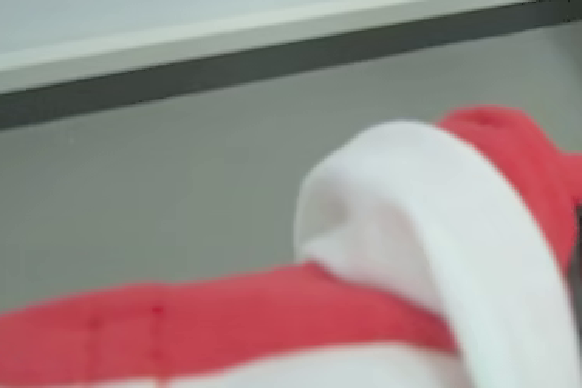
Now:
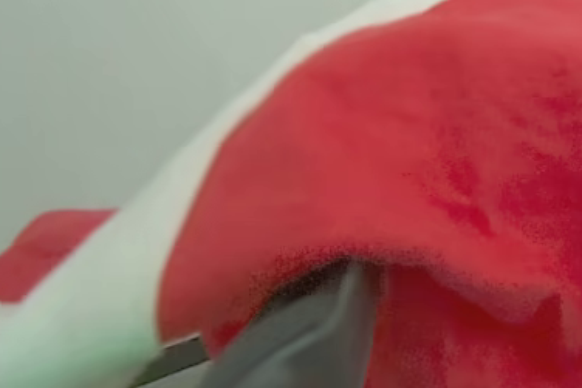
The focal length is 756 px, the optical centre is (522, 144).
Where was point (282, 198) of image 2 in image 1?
moved
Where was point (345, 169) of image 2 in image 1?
moved
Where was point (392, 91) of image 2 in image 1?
moved
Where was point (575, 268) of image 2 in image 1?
moved
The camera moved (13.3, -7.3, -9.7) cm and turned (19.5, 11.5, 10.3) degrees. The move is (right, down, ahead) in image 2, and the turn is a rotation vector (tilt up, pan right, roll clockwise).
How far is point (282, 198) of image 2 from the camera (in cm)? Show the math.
In image 1: it moved, so can't triangulate
Depth ≈ 9.5 cm
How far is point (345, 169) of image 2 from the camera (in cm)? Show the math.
In image 1: it moved, so can't triangulate
Depth ≈ 9.9 cm
